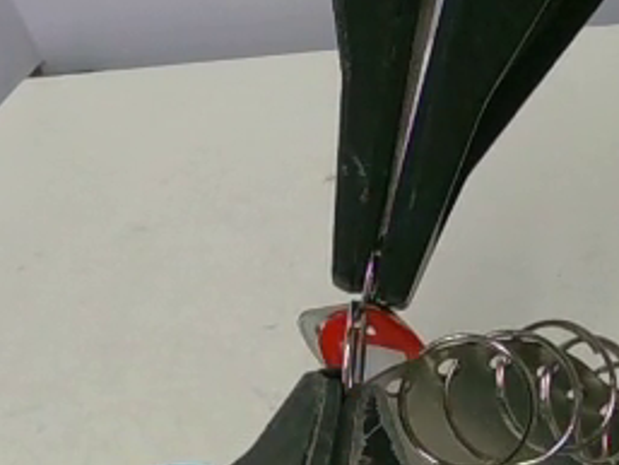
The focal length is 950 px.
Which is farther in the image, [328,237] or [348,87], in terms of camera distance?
[328,237]

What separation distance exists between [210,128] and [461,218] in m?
0.260

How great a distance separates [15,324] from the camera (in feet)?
2.118

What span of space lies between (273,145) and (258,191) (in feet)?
0.191

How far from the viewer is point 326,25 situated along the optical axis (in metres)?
0.876

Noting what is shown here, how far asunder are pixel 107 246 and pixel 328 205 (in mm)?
164

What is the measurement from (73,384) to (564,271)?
30.1cm

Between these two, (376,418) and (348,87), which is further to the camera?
(348,87)

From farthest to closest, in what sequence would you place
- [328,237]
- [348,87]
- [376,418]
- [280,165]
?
[280,165]
[328,237]
[348,87]
[376,418]

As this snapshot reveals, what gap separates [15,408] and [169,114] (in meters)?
0.318

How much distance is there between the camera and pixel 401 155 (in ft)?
0.499

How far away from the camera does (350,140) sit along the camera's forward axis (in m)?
0.149

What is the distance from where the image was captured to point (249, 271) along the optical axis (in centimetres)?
61.8

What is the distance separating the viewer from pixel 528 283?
0.536 metres

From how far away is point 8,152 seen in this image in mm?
840

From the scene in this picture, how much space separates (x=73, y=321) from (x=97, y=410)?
9.1cm

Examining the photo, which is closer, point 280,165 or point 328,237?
point 328,237

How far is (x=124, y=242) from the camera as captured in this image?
68.7 cm

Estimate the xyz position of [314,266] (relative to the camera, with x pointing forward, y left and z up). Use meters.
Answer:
(0.603, -0.004, -0.022)

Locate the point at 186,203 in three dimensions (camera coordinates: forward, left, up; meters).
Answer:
(0.701, 0.088, 0.020)

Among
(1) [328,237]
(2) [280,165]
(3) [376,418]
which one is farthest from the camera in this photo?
(2) [280,165]

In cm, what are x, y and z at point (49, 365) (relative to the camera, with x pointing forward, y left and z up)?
(60.3, 16.3, -8.4)

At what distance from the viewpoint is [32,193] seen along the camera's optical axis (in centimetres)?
77.6
